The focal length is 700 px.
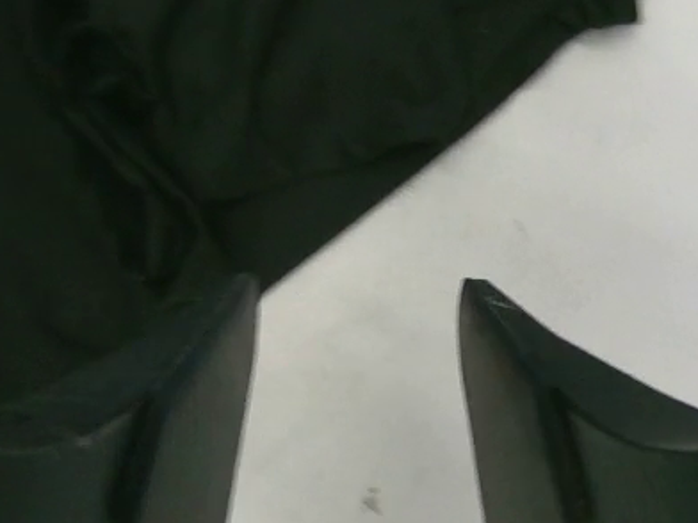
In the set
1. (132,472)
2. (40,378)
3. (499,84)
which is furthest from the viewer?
(499,84)

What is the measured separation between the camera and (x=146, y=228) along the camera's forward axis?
296mm

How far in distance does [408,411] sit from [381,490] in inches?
1.40

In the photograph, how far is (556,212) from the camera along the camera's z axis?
33.1 cm

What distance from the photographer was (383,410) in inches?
12.44

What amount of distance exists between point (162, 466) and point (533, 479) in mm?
44

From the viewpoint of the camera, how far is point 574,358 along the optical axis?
99 millimetres

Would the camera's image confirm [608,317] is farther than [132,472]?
Yes

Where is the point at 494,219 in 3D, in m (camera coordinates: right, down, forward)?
(0.068, -0.020, 0.325)

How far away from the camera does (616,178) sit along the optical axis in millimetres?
337

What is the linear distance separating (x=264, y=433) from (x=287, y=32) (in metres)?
0.174

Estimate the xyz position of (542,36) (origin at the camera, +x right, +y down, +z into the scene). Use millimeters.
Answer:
(92, -108, 325)

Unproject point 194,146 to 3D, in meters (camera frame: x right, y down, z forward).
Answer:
(-0.065, -0.049, 0.296)

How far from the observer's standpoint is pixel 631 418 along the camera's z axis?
0.250 feet

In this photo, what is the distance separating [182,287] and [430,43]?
0.154m

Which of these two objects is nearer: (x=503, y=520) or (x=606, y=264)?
(x=503, y=520)

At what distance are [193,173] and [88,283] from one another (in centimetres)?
6.2

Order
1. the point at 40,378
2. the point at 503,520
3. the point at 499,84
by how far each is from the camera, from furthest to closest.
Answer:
1. the point at 499,84
2. the point at 40,378
3. the point at 503,520

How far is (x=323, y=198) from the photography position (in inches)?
12.16

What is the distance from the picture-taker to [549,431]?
79mm

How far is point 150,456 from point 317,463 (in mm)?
242

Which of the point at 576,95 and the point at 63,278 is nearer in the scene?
the point at 63,278

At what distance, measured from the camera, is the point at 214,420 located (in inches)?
4.37
